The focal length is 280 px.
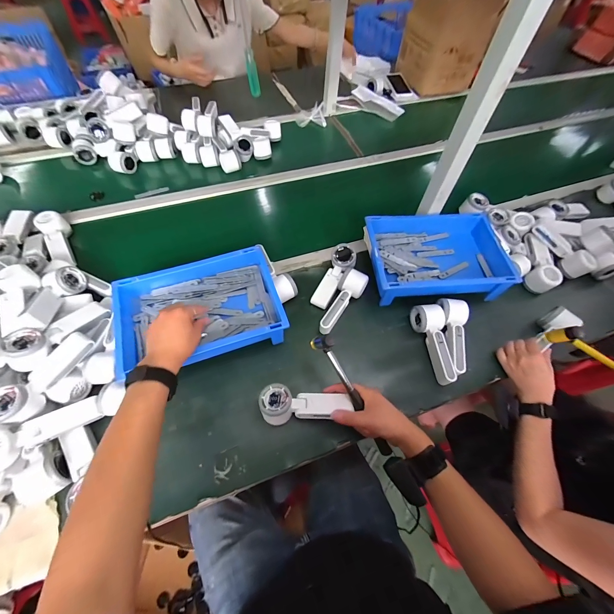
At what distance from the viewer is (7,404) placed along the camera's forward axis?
439mm

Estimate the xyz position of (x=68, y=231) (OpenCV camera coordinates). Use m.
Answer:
(-0.614, -0.195, 0.714)

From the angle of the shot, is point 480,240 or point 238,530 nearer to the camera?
point 238,530

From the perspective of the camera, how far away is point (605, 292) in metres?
0.713

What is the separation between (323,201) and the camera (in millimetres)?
1101

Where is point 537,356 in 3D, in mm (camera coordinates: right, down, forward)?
(434, 92, 521)

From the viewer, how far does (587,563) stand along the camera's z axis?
0.395 metres

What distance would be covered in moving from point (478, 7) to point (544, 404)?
1480mm

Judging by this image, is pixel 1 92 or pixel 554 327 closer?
pixel 554 327

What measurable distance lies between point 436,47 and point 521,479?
5.473 feet

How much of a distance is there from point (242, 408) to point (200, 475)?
0.128 metres

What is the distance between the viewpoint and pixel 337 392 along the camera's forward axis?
0.511 metres

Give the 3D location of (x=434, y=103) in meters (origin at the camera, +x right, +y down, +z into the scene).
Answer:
(0.674, -1.076, 1.463)

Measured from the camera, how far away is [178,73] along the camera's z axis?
1188 millimetres

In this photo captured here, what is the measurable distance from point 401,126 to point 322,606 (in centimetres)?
206.3

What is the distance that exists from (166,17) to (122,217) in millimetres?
965

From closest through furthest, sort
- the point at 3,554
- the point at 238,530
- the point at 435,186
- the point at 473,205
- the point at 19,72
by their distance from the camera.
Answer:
1. the point at 3,554
2. the point at 238,530
3. the point at 435,186
4. the point at 473,205
5. the point at 19,72

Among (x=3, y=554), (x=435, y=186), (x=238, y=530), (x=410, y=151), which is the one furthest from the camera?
(x=410, y=151)

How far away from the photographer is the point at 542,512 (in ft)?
1.494

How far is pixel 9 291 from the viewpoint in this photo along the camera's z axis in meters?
0.521

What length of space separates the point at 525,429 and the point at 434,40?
159.7 cm

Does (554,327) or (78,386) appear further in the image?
(554,327)

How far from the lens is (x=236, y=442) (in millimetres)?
516
